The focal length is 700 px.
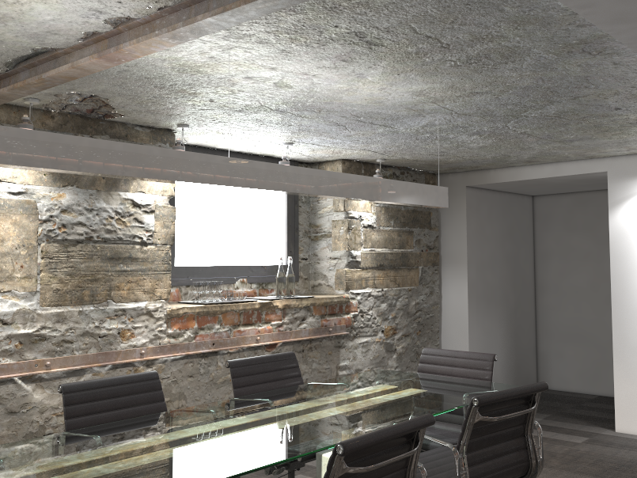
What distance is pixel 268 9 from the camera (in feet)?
6.53

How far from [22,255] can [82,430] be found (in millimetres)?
1300

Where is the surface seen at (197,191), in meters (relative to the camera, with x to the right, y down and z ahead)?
(-0.85, -0.34, 4.96)

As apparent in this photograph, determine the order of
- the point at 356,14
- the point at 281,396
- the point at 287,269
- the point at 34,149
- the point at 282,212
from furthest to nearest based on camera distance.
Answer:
1. the point at 282,212
2. the point at 287,269
3. the point at 281,396
4. the point at 356,14
5. the point at 34,149

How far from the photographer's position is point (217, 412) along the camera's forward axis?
9.82 feet

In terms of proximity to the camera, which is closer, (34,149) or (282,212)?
(34,149)

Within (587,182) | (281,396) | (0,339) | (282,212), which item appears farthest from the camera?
(587,182)

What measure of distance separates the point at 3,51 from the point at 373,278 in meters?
3.63

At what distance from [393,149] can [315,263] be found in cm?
120

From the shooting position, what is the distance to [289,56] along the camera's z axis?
2.76 m

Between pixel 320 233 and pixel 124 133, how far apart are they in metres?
2.06

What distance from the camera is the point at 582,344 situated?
6.96 m

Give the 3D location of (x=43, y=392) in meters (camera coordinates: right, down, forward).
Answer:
(-1.43, 0.80, 3.74)

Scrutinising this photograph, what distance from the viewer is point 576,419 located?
5.83m

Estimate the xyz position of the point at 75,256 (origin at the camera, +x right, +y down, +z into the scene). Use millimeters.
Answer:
(-1313, 95, 3864)

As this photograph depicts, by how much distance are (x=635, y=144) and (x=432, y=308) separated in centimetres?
233

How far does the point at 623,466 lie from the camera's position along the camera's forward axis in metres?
4.51

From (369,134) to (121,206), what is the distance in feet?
5.18

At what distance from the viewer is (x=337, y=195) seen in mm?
3138

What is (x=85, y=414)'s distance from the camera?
3011 millimetres

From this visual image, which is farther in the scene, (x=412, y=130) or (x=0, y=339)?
(x=412, y=130)

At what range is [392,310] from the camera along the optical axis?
234 inches
